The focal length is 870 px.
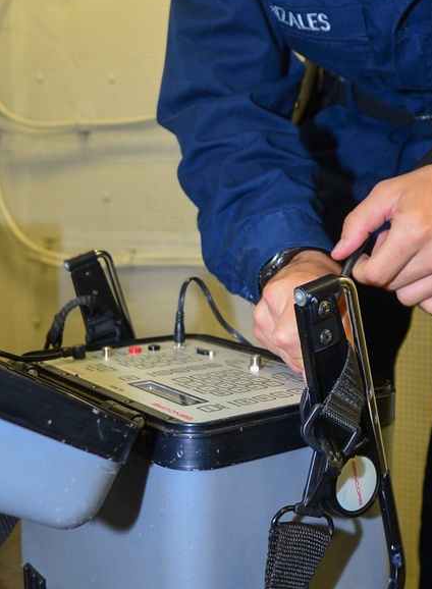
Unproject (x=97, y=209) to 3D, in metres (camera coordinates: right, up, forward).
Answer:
(-0.28, 0.20, 2.04)

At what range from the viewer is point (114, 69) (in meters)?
1.96

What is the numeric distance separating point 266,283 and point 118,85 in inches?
52.1

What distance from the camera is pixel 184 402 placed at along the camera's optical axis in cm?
62

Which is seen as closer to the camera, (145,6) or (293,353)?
(293,353)

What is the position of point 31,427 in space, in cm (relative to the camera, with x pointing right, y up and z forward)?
(-11, -7, 53)

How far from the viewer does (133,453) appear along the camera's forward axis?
23.4 inches

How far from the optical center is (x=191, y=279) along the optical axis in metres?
0.77

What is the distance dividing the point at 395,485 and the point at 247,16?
1141 mm

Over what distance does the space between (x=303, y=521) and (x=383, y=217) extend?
212mm

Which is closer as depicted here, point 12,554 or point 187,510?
point 187,510

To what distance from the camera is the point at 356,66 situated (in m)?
0.92

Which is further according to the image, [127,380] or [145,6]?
[145,6]

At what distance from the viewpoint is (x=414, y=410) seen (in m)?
1.70

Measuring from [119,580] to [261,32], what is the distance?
0.57 m

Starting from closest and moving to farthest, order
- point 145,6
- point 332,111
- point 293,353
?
point 293,353 < point 332,111 < point 145,6

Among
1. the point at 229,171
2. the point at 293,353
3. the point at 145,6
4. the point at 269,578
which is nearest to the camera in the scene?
the point at 269,578

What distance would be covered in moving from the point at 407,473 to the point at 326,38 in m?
1.07

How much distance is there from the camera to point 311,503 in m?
0.58

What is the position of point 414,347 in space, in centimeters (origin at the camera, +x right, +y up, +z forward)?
(38, -10, 169)

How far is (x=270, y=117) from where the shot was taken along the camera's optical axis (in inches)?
35.0

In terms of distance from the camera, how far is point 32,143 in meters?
2.14

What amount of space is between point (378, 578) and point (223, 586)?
0.49ft
